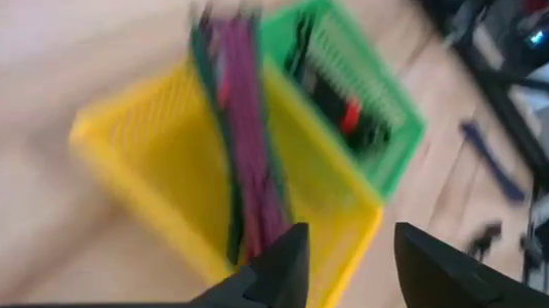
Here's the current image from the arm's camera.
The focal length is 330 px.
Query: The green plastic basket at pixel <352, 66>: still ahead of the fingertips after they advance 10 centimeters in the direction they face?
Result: yes
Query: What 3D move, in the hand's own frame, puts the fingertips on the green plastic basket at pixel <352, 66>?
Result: Shift 1.5 centimeters right, 5.2 centimeters up and 21.9 centimeters forward.
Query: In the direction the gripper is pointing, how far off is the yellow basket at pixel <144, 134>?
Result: 9.0 centimeters in the pointing direction.
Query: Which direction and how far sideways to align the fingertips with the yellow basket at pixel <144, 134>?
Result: 11.3 centimeters left, roughly.
